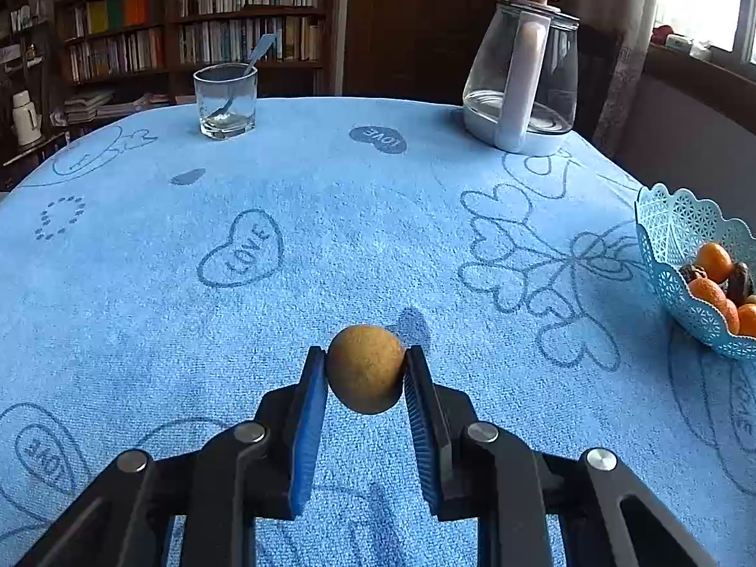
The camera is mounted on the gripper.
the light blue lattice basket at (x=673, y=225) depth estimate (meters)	0.310
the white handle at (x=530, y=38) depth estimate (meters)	0.335
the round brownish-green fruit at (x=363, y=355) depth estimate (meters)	0.111
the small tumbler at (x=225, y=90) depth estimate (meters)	0.392
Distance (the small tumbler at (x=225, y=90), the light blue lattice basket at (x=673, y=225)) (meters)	0.501
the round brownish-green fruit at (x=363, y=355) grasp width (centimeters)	2.2
